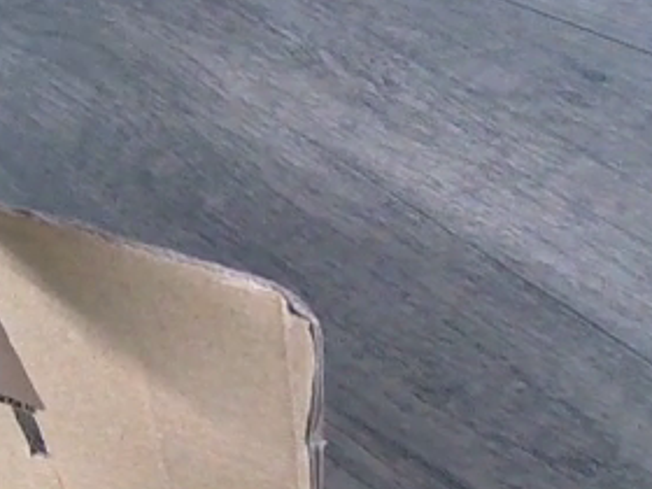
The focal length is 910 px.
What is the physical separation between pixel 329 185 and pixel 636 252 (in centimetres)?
7.5

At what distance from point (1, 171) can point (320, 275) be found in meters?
0.097

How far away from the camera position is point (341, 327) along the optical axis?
207mm

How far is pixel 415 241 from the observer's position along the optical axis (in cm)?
21.9

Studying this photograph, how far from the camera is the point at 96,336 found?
0.378 ft

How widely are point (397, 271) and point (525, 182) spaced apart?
0.131 ft

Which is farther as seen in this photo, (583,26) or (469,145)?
(583,26)

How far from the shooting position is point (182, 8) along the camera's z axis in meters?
0.279

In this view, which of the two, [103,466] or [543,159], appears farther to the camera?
[543,159]

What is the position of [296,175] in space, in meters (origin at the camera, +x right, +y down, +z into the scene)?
(-0.008, -0.017, 0.235)

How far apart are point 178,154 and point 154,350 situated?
138 millimetres

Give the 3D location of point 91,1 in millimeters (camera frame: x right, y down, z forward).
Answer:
(-72, -74, 286)

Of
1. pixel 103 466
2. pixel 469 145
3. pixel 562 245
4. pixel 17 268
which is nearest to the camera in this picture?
pixel 17 268

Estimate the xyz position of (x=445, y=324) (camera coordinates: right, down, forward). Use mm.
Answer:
(27, 18, 205)

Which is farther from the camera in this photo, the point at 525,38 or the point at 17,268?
the point at 525,38

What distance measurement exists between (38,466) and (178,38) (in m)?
0.152

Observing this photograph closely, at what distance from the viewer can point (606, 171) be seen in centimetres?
22.5

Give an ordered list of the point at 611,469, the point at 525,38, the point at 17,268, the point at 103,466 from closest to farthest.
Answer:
the point at 17,268 < the point at 103,466 < the point at 611,469 < the point at 525,38

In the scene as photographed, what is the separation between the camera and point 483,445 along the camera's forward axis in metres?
0.186

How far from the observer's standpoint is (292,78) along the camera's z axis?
10.08 inches

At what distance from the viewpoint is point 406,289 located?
21.1 centimetres

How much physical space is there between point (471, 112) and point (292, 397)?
15.0cm

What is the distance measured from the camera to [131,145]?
0.248 meters
